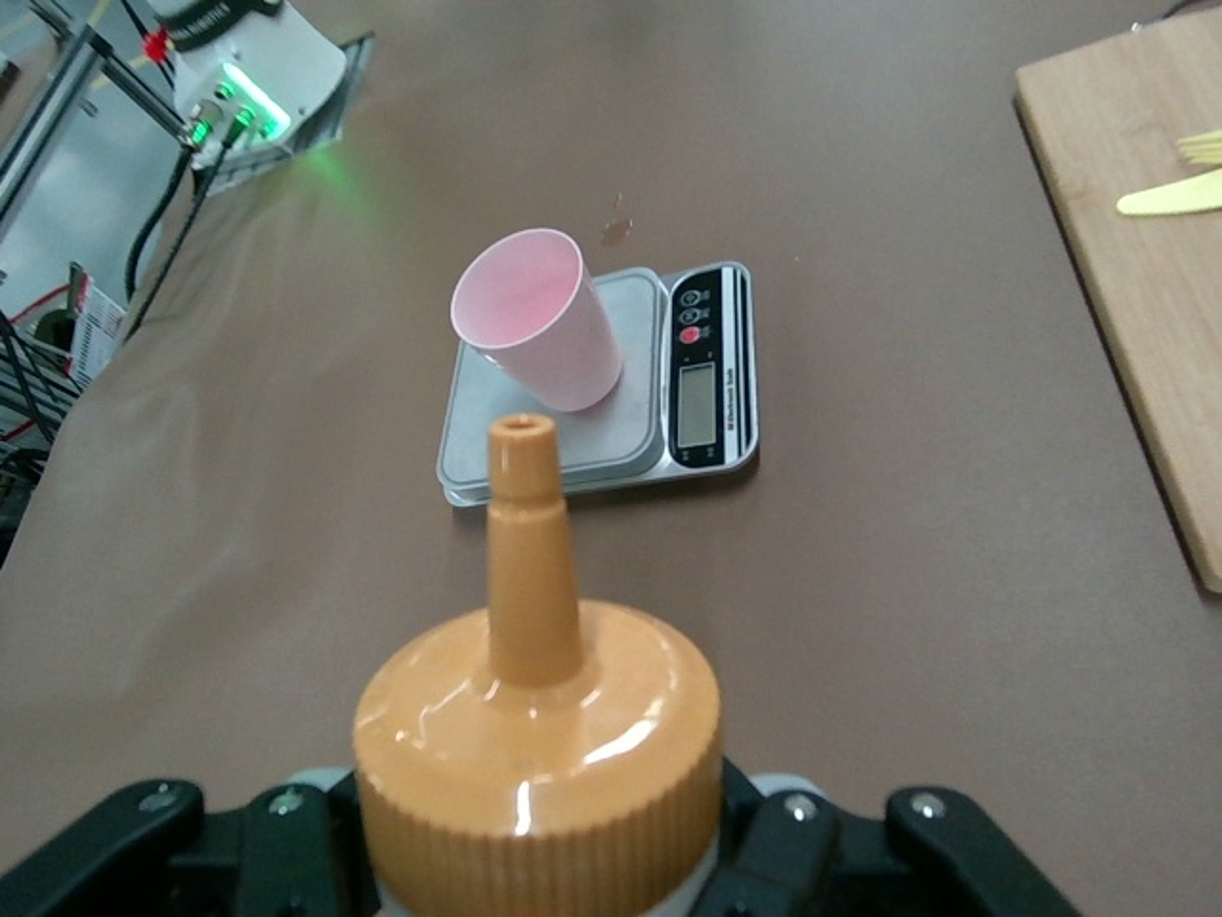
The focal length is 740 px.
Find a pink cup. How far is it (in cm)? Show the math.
Position in the image: (524, 306)
Edge pixels: (498, 242), (564, 409)
Apparent size = √((564 - 498)² + (409 - 242)²) = 180 px
Actual size ≈ 9.8 cm
Distance = focal length × actual size / apparent size = 740 × 9.8 / 180 = 40.3 cm
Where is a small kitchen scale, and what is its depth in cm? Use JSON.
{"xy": [676, 419], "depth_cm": 42.5}
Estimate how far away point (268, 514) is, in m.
0.56
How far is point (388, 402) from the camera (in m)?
0.56
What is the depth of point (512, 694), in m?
0.10
